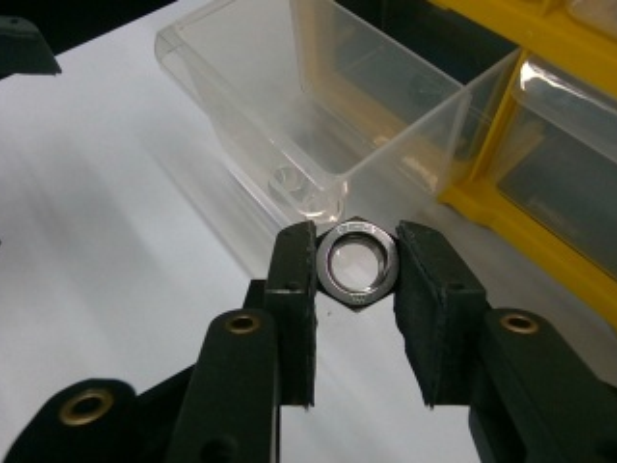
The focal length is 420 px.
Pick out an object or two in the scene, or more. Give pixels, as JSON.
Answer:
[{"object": "steel hex nut", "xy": [355, 263]}]

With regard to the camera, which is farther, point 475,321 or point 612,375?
point 612,375

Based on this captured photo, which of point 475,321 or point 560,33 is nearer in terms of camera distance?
point 475,321

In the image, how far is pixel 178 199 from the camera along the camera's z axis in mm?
265

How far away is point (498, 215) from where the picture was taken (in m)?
0.215

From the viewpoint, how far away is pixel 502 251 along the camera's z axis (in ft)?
0.750

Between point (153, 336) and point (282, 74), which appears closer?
point (153, 336)

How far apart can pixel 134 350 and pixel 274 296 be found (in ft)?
0.569

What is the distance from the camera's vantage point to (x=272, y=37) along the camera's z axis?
0.228 meters

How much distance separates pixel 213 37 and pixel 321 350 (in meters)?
0.162

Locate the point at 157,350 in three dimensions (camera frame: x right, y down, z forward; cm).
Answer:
(-7.7, 6.1, 21.6)

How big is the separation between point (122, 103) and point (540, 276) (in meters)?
0.304

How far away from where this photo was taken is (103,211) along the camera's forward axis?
26.4cm

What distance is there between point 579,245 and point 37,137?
346mm

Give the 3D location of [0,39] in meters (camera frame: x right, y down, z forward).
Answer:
(-0.130, -0.081, 0.179)

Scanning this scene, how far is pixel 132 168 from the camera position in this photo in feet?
0.921

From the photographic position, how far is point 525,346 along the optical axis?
6.2 centimetres

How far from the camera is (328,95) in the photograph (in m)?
0.258
